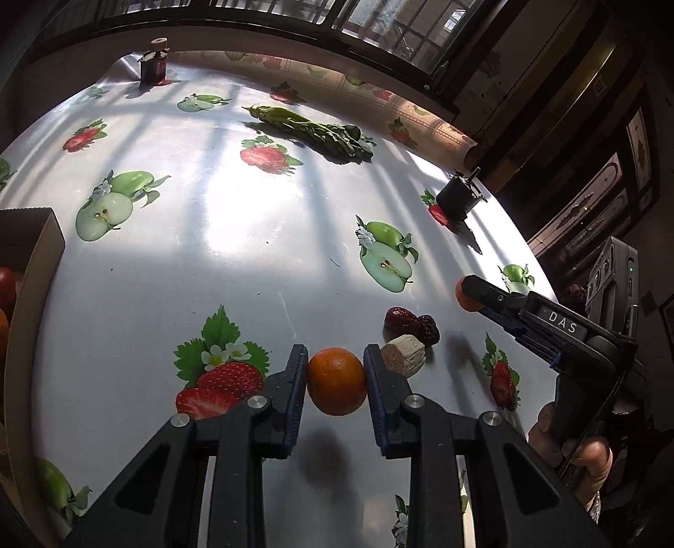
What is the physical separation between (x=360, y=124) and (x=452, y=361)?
46.4 centimetres

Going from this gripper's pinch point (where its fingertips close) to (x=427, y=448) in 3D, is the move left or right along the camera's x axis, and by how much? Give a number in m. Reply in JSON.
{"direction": "right", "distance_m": 0.024}

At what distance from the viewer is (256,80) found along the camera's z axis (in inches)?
15.47

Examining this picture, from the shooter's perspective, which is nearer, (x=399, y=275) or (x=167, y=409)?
(x=167, y=409)

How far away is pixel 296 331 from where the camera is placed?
0.558 feet

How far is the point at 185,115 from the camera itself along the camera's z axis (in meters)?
0.257

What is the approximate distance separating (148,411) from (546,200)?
175.1cm

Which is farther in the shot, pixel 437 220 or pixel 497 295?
pixel 437 220

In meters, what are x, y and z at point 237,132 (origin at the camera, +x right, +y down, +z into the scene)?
(-0.126, -0.193, 0.273)

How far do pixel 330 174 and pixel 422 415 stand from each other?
28.5 cm

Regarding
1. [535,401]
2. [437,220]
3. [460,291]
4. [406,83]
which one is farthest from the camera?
[406,83]

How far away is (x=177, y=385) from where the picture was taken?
0.119m

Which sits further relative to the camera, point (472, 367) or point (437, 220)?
point (437, 220)

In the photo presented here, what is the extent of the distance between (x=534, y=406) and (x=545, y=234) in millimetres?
2716

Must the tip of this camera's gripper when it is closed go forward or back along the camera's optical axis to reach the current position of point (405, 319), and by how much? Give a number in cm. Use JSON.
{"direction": "forward", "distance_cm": 6.3}

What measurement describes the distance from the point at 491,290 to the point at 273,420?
0.184 metres

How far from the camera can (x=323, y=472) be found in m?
0.124

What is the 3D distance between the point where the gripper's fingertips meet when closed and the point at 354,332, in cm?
6.0

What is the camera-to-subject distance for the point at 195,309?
0.148 meters

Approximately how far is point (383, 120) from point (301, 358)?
1.835ft

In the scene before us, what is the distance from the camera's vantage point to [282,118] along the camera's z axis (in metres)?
0.302

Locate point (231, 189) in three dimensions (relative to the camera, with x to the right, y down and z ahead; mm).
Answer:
(-97, -87, 214)

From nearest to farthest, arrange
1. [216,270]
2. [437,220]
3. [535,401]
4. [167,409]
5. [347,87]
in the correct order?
[167,409]
[216,270]
[535,401]
[437,220]
[347,87]

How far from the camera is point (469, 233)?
376mm

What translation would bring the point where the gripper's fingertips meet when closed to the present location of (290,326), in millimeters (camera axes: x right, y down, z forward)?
(-30, -6, 40)

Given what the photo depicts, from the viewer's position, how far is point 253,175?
0.237 meters

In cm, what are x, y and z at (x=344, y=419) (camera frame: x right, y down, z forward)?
(0.6, 8.6, 14.9)
